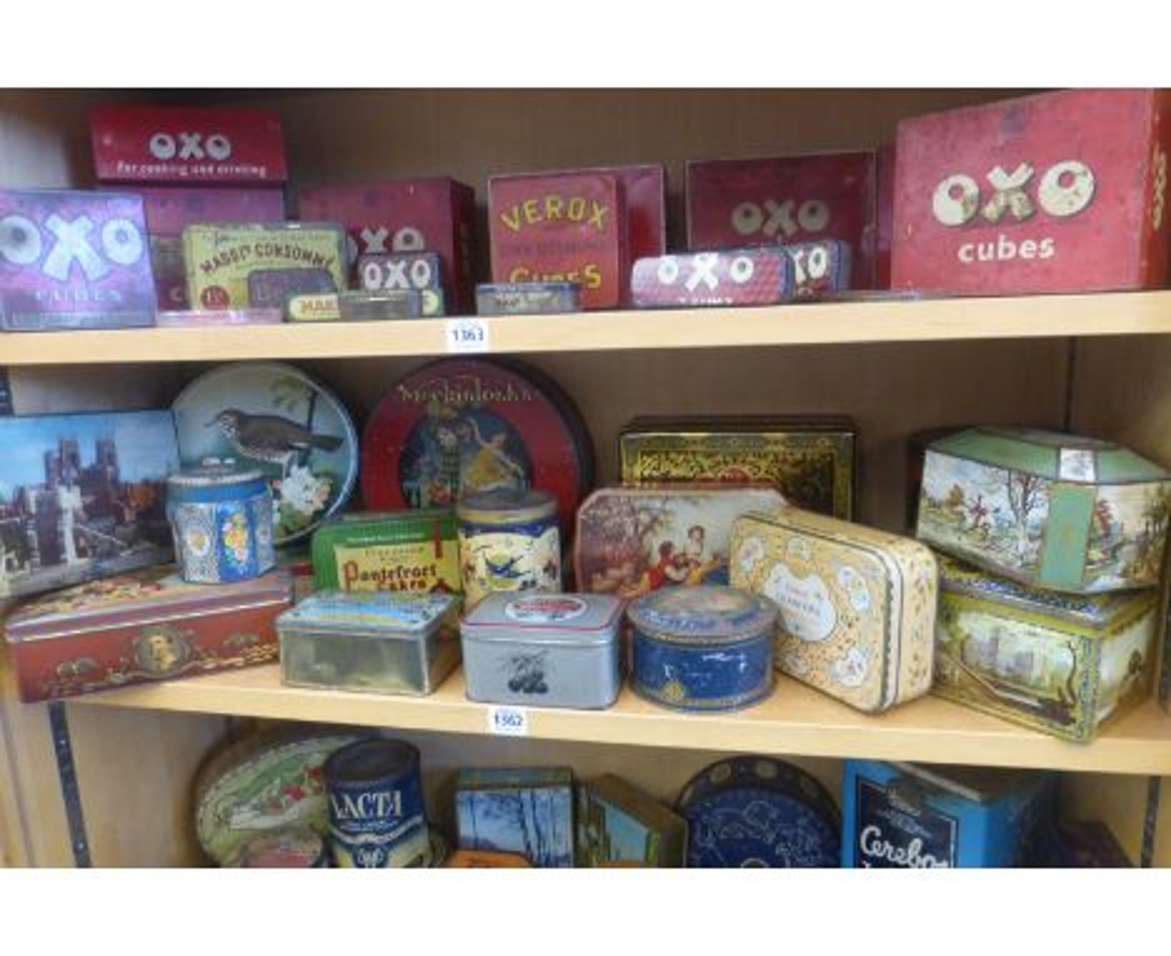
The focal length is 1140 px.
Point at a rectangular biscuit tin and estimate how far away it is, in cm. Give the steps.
Pixel: (746, 456)
Edges: (619, 444), (851, 464)
Size in the image = √((851 − 619)² + (464 − 444)²) = 233 px
Actual size ≈ 21.9 cm
Distance = focal length × actual size / size in the image = 1140 × 21.9 / 233 = 107.2 cm
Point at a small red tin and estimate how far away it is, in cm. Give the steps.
Pixel: (186, 146)
Edges: (93, 141), (283, 148)
Size in the image = √((283 − 93)² + (148 − 141)²) = 190 px
Actual size ≈ 18.1 cm
Distance = focal length × actual size / size in the image = 1140 × 18.1 / 190 = 108.6 cm
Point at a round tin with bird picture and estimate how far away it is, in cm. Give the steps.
Pixel: (273, 439)
Edges: (193, 381), (349, 494)
Size in the image = √((349 − 193)² + (494 − 381)²) = 193 px
Actual size ≈ 20.1 cm
Distance = focal length × actual size / size in the image = 1140 × 20.1 / 193 = 118.7 cm
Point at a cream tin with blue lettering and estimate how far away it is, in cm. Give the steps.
Pixel: (844, 604)
Edges: (749, 514), (929, 686)
Size in the image = √((929 − 749)² + (686 − 514)²) = 249 px
Actual size ≈ 20.5 cm
Distance = focal length × actual size / size in the image = 1140 × 20.5 / 249 = 93.9 cm
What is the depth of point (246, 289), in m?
1.07
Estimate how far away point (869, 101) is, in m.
1.11
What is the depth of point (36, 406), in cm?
108.8
